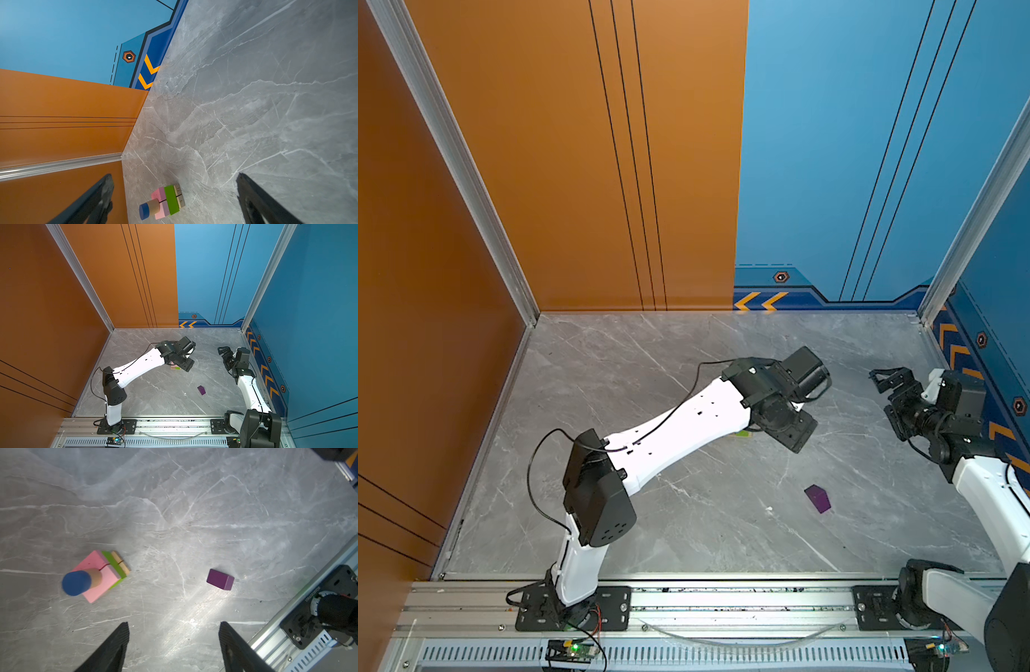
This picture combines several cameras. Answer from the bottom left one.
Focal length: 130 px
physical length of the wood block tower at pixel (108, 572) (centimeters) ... 10.6
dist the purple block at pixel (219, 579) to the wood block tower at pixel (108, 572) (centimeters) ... 21.0
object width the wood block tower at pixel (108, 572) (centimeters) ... 6.2
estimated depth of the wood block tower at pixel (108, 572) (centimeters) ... 21.1
